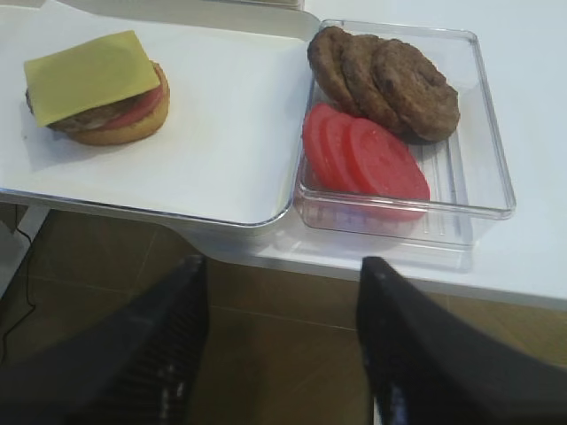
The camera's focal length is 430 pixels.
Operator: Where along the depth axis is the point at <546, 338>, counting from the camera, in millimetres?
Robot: 1077
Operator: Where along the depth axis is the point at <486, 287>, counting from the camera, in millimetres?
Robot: 292
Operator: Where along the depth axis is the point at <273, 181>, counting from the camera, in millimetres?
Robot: 329
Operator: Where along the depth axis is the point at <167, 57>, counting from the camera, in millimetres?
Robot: 416
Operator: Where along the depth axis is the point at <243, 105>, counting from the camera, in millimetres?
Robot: 378
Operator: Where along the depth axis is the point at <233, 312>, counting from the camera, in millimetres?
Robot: 1095
